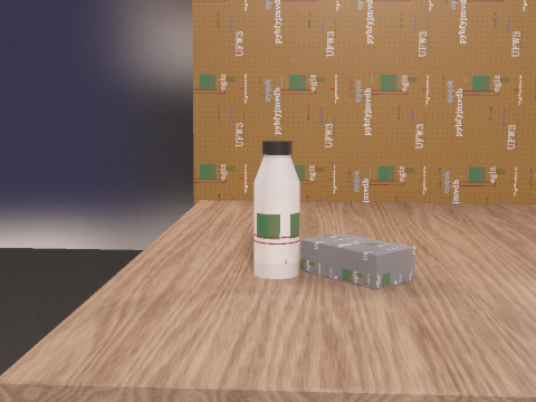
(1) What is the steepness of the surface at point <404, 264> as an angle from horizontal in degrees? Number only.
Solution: 90
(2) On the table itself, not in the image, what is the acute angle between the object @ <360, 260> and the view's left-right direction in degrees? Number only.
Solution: 49
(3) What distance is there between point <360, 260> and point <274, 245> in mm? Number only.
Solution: 86
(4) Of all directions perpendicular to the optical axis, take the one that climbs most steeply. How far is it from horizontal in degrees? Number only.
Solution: 82
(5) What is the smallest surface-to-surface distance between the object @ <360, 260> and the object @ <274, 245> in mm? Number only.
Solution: 5
